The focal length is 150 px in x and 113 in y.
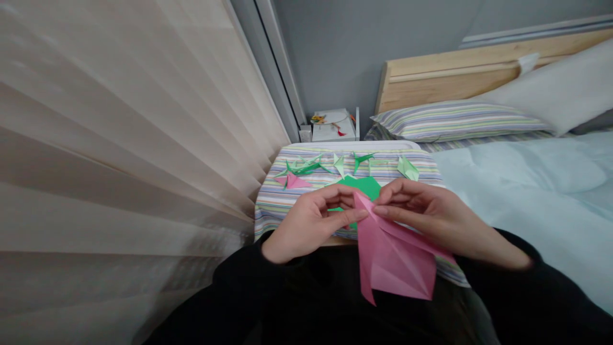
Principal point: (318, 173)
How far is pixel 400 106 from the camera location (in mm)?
1035

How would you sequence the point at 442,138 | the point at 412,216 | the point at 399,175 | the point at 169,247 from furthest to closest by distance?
the point at 442,138
the point at 399,175
the point at 169,247
the point at 412,216

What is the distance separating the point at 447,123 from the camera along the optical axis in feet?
2.443

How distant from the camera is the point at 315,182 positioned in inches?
17.48

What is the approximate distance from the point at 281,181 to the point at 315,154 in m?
0.177

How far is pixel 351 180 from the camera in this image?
0.437 m

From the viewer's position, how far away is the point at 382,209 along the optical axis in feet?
0.568

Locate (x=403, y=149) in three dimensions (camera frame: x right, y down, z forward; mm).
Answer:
(283, -108, 505)

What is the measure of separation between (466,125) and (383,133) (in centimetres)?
40.5

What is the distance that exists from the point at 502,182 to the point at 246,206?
76.0 centimetres

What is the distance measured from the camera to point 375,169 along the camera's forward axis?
1.508 ft

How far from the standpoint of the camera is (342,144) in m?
0.582

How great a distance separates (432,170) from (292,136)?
28.82 inches

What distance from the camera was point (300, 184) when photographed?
0.446 meters

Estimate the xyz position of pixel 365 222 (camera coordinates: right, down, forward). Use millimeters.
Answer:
(55, 75, 178)

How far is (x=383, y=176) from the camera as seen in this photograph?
1.439 feet

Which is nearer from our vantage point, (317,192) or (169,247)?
(317,192)

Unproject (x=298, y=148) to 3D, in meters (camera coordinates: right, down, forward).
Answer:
(-0.075, -0.134, 0.589)

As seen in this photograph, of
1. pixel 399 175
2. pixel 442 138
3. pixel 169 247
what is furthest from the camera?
pixel 442 138

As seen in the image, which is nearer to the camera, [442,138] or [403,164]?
[403,164]

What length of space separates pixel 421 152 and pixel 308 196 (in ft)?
1.595

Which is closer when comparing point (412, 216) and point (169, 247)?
point (412, 216)

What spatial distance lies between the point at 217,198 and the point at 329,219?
337mm
